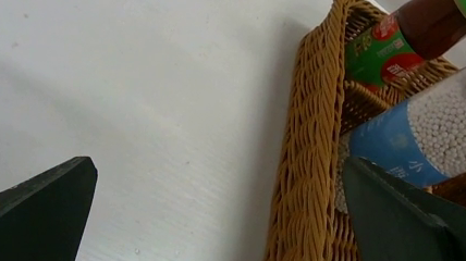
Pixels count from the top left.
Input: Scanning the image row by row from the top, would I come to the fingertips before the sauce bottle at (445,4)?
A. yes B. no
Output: B
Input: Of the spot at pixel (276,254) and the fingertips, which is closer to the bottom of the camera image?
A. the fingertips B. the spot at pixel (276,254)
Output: B
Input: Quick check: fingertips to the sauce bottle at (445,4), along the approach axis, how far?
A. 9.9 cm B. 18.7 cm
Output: B
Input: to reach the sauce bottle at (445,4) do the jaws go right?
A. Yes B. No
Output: A
